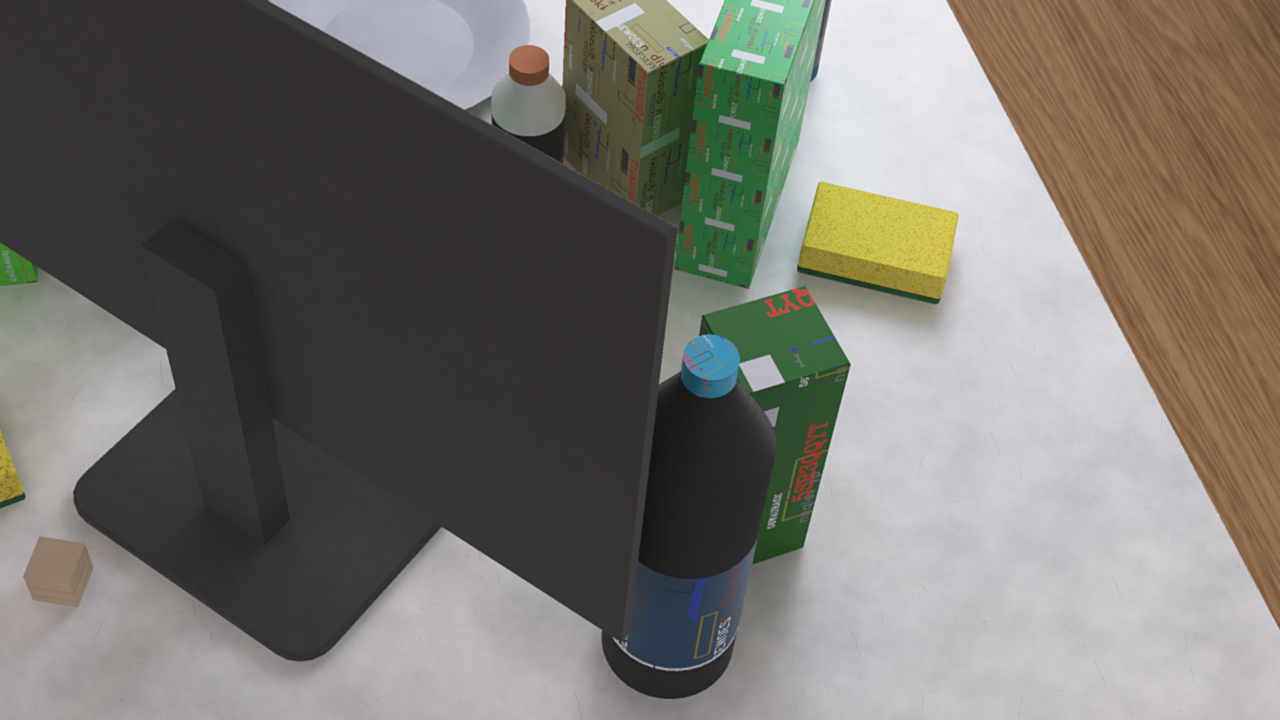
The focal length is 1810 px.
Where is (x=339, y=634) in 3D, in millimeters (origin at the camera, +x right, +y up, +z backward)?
(-196, -179, -1180)

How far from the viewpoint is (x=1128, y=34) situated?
289.9 cm

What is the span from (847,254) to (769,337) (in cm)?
30.3

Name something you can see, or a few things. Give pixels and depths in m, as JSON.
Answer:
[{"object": "box", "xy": [744, 133], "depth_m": 1.258}, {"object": "bottle", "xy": [696, 526], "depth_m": 1.006}]

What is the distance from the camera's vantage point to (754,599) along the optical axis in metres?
1.224

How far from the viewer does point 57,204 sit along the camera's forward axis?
111.1 cm

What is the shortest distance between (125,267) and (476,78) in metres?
0.453

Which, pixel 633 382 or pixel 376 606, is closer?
pixel 633 382

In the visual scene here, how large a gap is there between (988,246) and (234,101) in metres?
0.710

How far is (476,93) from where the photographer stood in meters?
1.467

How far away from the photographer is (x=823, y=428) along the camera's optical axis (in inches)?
44.46

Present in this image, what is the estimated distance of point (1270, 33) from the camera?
292.1cm

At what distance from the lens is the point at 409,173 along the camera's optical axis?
33.58 inches

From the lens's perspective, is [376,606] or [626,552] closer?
[626,552]

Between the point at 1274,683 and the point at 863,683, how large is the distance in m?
0.277

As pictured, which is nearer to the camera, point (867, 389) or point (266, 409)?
point (266, 409)

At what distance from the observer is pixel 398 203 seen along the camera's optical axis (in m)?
0.877

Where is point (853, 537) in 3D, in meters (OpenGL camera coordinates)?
(0.148, -0.123, -1.258)
